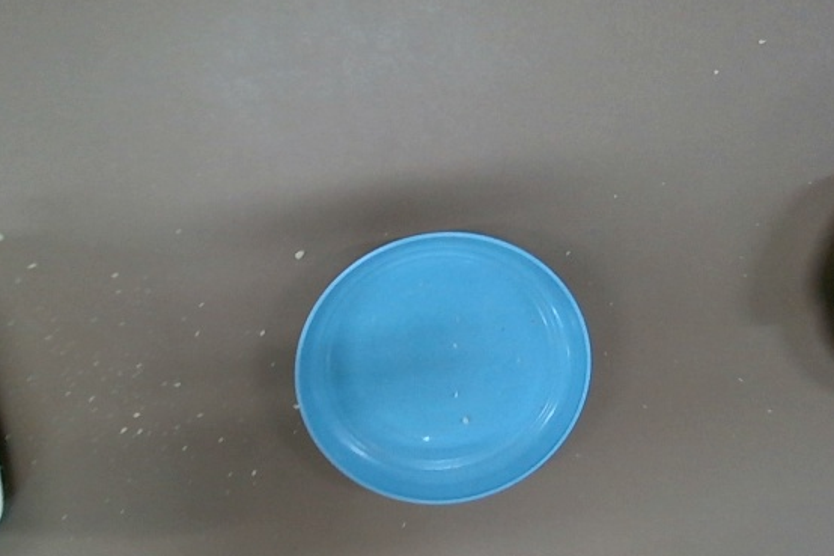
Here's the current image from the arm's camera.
Q1. Width of the blue plate greater than 0.094 m?
A1. Yes.

